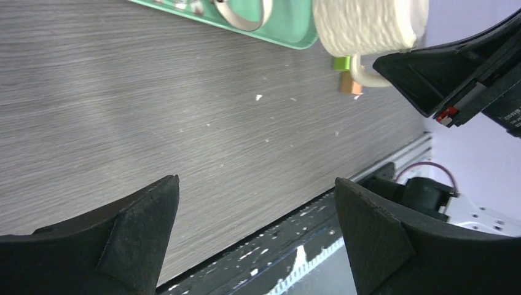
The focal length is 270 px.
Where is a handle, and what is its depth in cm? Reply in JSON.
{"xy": [244, 24], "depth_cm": 30.2}
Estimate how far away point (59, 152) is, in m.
0.24
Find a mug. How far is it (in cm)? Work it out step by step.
Position in the image: (364, 27)
Edges: (322, 43), (416, 43)
Span in the image = 416 − 322 = 94 px
True span ≈ 8.9 cm
Distance from the camera = focal length × true span ÷ span in the image = 270 × 8.9 ÷ 94 = 25.6 cm
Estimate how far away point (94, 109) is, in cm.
25.1
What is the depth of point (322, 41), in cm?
28.4
